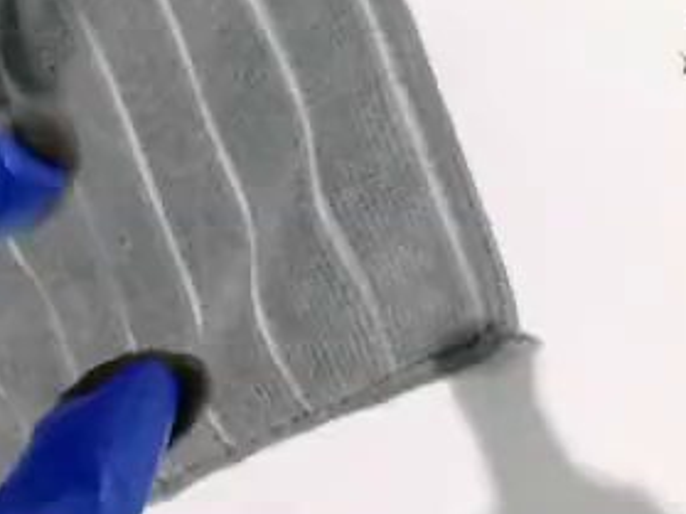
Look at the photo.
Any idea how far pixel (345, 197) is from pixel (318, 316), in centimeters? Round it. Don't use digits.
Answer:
three centimetres
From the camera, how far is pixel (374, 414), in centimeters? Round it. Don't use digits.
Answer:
twenty-five centimetres
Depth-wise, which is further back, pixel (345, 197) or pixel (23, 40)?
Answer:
pixel (23, 40)
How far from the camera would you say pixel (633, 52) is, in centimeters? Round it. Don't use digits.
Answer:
twenty-two centimetres
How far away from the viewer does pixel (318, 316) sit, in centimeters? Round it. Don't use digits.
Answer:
twenty-six centimetres
